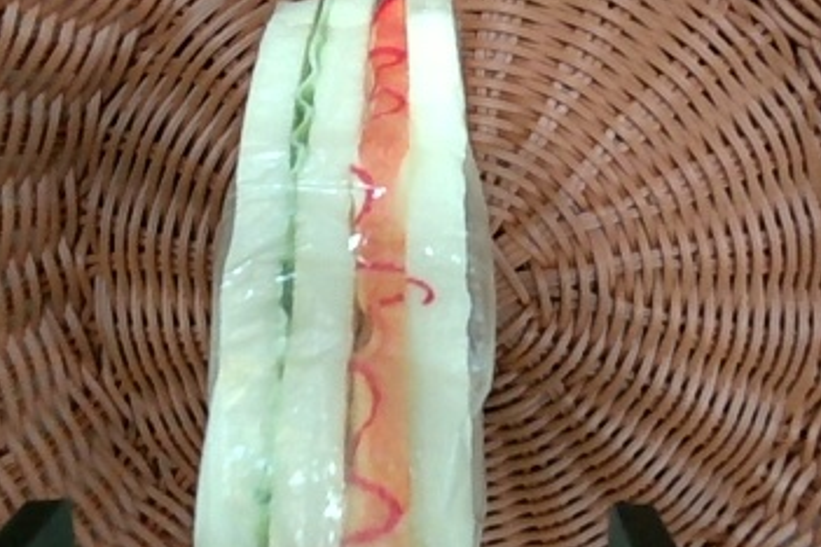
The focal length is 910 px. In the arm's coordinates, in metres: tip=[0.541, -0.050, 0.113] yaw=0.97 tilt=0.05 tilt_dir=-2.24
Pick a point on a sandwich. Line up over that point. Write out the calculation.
Sandwich: at (342, 356)
Spot straight below the gripper: (348, 517)
Gap right in the image ≈ -0.001 m
Gap up in the image ≈ 0.027 m
Image right, in the arm's axes = (cos(yaw), sin(yaw)) = (cos(0.97), sin(0.97)) = (0.565, 0.825)
Image up, in the arm's axes = (-sin(yaw), cos(yaw)) = (-0.825, 0.565)
Move = gap right × image right + gap up × image up = -0.001 × (0.565, 0.825) + 0.027 × (-0.825, 0.565) = (-0.023, 0.014) m
Goal = tip + move = (0.541, -0.050) + (-0.023, 0.014) = (0.518, -0.036) m
Distance to move = √((-0.023)² + 0.014²) = 0.027 m
Lined up to begin with (within 0.02 m)? 0.027 ≥ 0.02, so no
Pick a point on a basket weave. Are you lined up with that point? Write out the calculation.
Basket weave: at (763, 239)
Spot straight below the gripper: (348, 517)
Gap right in the image ≈ 0.105 m
Gap up in the image ≈ 0.033 m
Image right, in the arm's axes = (cos(yaw), sin(yaw)) = (cos(0.97), sin(0.97)) = (0.565, 0.825)
Image up, in the arm's axes = (-sin(yaw), cos(yaw)) = (-0.825, 0.565)
Move = gap right × image right + gap up × image up = 0.105 × (0.565, 0.825) + 0.033 × (-0.825, 0.565) = (0.032, 0.105) m
Goal = tip + move = (0.541, -0.050) + (0.032, 0.105) = (0.573, 0.055) m
Distance to move = √(0.032² + 0.105²) = 0.110 m
Lined up (within 0.02 m)? 0.110 ≥ 0.02, so no
